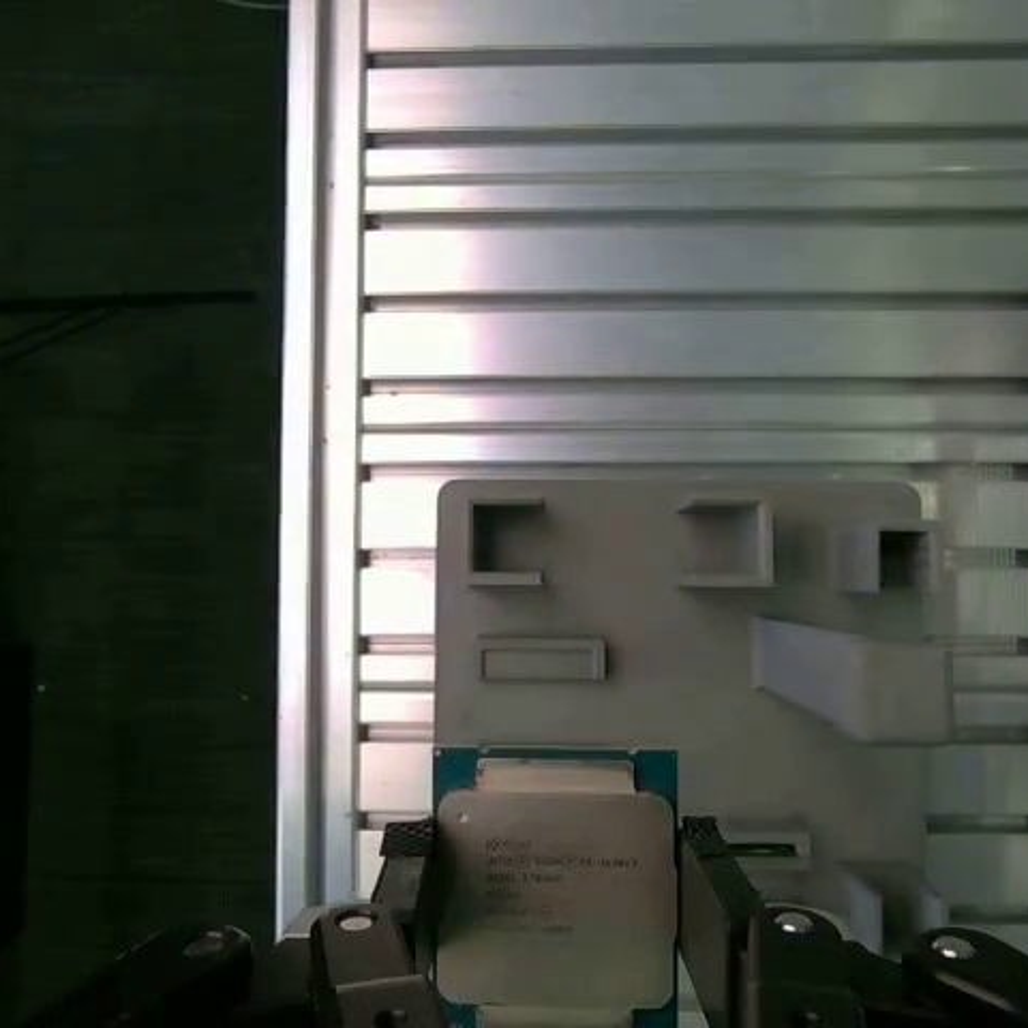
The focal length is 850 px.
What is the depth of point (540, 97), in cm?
40.3
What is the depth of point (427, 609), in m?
0.393
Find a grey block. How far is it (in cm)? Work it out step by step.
Position in the image: (881, 690)
Edges: (843, 731), (859, 636)
Apparent size = √((859 − 843)² + (731 − 636)²) = 96 px
Physical size ≈ 2.9 cm
Depth = focal length × physical size / apparent size = 850 × 2.9 / 96 = 25.7 cm
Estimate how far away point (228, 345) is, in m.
1.268
